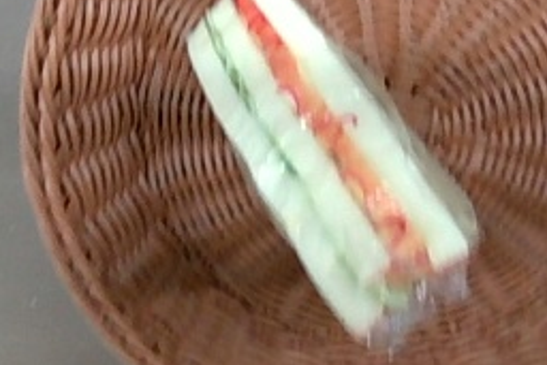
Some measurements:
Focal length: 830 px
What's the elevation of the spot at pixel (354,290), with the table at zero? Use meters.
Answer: 0.126m
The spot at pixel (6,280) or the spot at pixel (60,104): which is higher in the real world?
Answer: the spot at pixel (60,104)
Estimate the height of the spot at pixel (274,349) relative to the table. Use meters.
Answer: 0.022m
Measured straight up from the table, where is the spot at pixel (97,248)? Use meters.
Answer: 0.045m
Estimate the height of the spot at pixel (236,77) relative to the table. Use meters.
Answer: 0.059m
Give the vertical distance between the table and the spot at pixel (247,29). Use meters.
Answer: 0.049m
